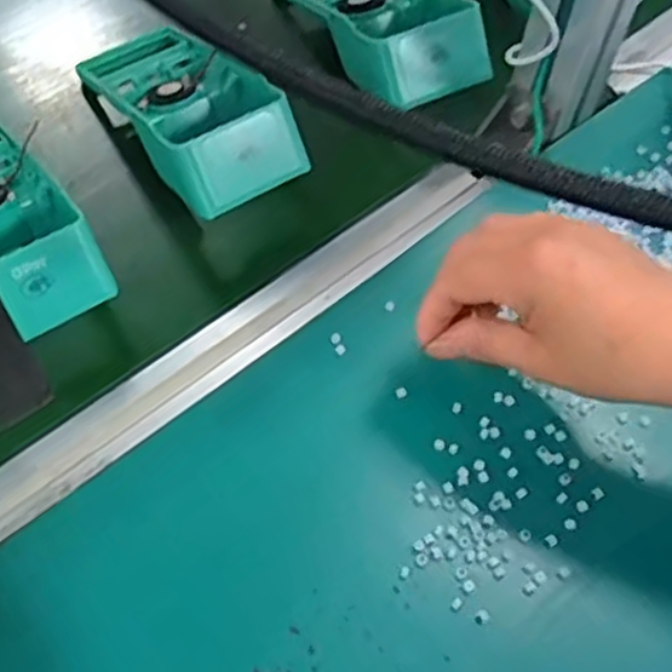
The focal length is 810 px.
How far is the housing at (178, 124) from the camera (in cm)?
52.7
